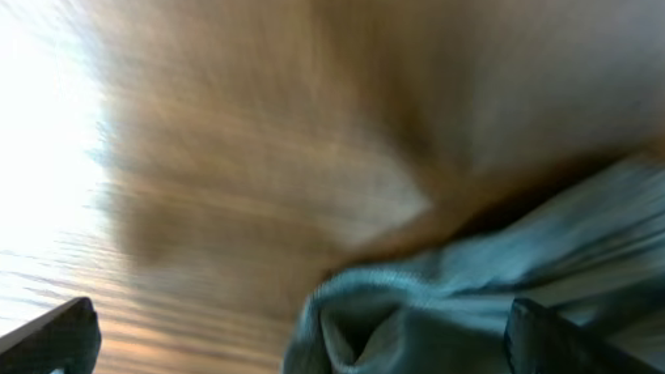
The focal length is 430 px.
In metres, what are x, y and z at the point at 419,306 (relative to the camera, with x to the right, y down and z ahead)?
(0.024, 0.034, 0.124)

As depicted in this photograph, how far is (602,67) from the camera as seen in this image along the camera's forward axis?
92 millimetres

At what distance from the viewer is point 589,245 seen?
116mm

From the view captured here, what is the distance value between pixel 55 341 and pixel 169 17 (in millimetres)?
65

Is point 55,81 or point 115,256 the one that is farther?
point 115,256

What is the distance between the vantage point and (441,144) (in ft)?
0.320

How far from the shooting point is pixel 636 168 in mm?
107

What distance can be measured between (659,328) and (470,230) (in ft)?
0.243

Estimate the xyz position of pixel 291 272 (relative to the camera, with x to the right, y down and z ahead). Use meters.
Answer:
(-0.011, 0.023, 0.114)

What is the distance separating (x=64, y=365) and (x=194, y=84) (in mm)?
61

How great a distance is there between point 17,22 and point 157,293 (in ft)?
0.236

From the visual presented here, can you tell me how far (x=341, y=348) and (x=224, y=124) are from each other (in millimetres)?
77

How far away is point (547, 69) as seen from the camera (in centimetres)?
9.1

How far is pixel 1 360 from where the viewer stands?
0.212 ft

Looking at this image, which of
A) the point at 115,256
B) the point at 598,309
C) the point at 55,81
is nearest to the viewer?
the point at 55,81

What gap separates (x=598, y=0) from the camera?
8.4 centimetres

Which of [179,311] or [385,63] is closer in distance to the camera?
[385,63]

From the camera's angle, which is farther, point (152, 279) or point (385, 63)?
point (152, 279)

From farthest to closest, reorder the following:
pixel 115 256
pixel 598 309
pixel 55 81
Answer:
1. pixel 598 309
2. pixel 115 256
3. pixel 55 81

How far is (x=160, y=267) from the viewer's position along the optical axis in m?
0.108

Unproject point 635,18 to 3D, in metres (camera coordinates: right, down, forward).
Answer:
(0.061, -0.034, 0.087)

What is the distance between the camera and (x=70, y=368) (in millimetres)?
83

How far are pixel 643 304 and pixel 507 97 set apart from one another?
8.4 centimetres
